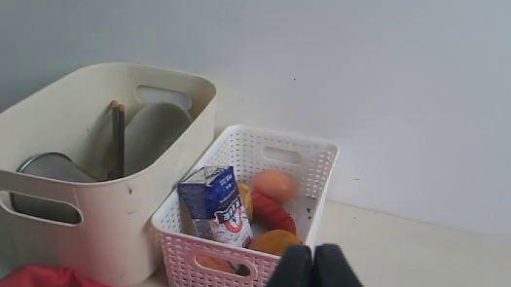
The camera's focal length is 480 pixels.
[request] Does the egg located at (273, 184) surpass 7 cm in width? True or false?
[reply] false
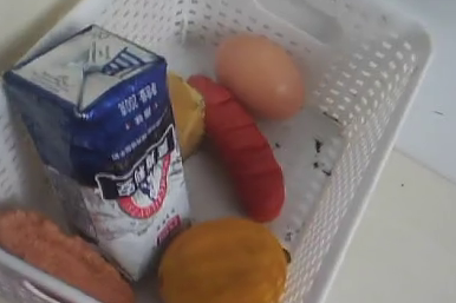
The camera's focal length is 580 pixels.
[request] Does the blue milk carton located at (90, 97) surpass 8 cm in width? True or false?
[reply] false
